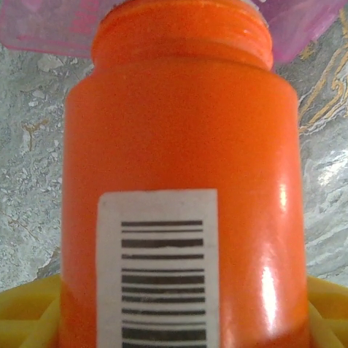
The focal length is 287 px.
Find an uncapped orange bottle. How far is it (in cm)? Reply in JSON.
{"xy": [182, 144], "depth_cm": 5.4}
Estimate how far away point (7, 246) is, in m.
0.182
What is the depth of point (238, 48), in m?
0.064
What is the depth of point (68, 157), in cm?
6.3
